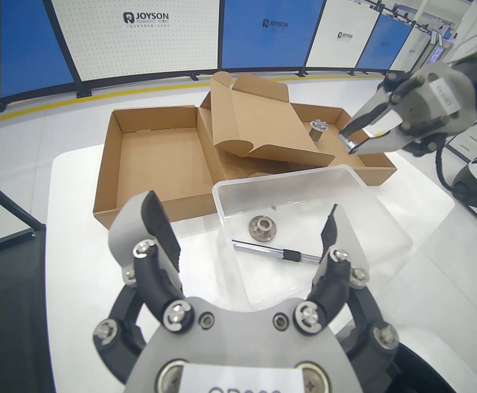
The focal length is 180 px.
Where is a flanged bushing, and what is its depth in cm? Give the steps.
Position in the image: (262, 226)
Opposite edges: (248, 227), (276, 231)
Size in the image = √((276 − 248)² + (231 − 227)²) = 28 px
True size ≈ 5.6 cm
Depth = focal length × true size / size in the image = 180 × 5.6 / 28 = 36.0 cm
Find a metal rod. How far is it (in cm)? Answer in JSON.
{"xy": [275, 252], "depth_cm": 33.5}
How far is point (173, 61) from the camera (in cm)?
172.9
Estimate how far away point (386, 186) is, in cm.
49.9
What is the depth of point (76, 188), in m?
0.38
